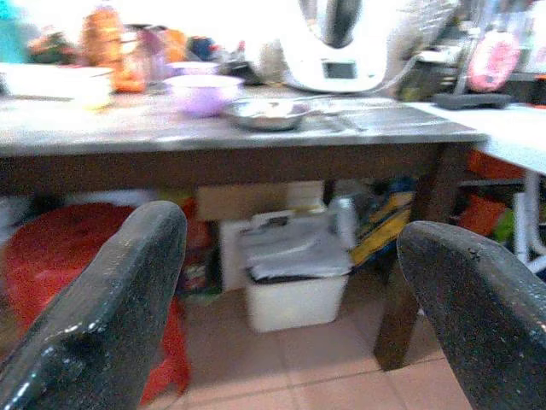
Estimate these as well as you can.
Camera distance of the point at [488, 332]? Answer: 6.8 centimeters
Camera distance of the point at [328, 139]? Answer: 59.4 centimeters
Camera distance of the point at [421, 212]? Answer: 76.5 centimeters
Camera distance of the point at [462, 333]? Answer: 7.7 centimeters
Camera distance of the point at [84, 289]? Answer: 6.2 centimeters
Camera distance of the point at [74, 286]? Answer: 6.3 centimeters
